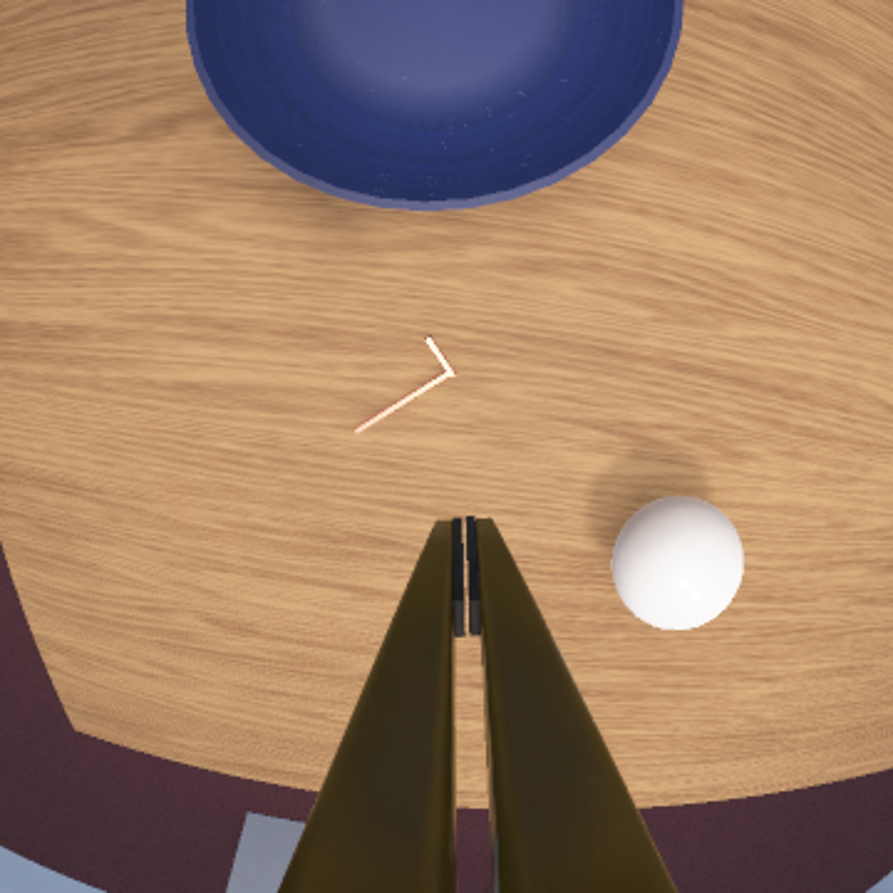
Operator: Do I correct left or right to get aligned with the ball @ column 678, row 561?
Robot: right
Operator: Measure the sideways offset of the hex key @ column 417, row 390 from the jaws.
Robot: left: 0.016 metres
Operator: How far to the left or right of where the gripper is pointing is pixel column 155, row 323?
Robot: left: 0.126 metres
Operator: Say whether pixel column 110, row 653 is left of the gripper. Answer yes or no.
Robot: yes
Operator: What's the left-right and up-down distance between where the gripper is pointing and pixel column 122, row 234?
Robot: left: 0.137 metres and up: 0.068 metres
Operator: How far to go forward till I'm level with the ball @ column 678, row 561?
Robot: 0.056 metres
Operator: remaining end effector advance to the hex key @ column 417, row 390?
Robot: 0.103 metres
